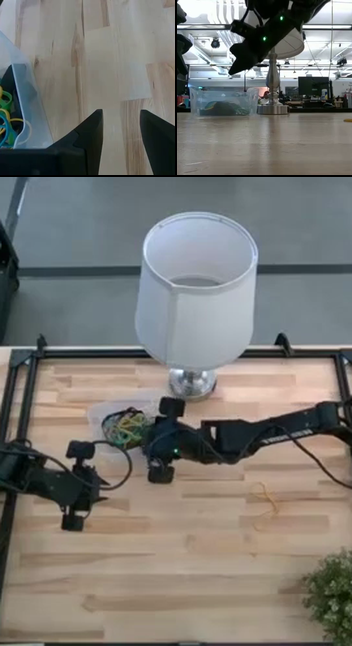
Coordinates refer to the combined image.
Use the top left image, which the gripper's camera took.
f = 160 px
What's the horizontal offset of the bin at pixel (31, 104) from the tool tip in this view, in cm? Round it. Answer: left: 12 centimetres
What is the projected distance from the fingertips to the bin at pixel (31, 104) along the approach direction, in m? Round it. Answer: 0.11 metres
